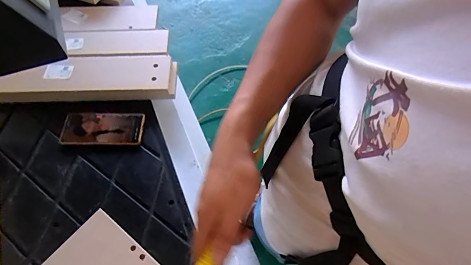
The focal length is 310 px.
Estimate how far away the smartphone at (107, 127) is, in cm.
65.2
